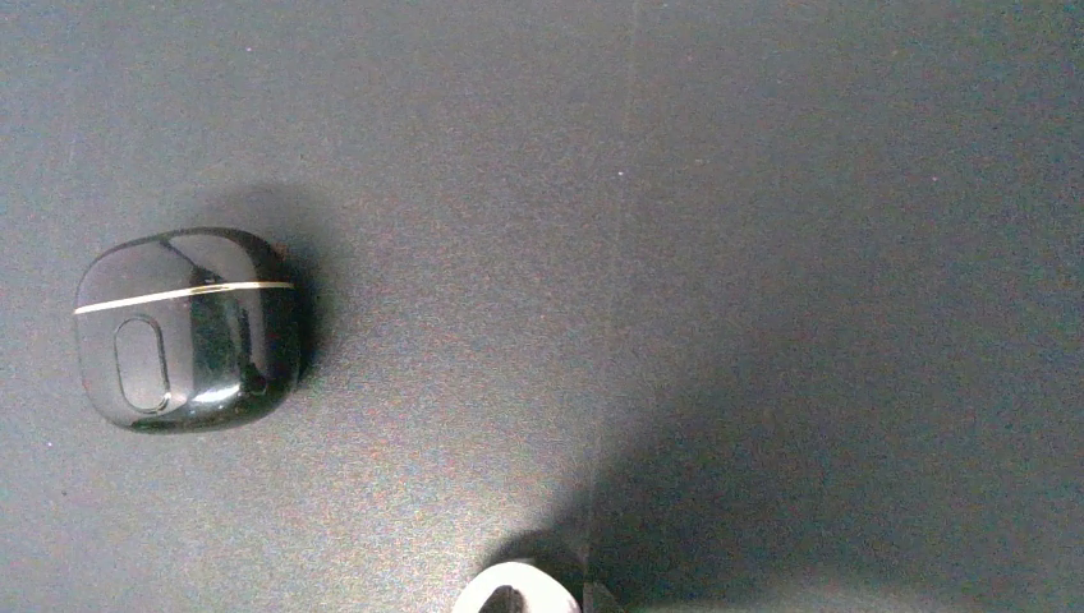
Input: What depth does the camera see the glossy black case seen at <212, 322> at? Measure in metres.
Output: 0.113m
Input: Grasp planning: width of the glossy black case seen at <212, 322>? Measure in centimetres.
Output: 4.9cm
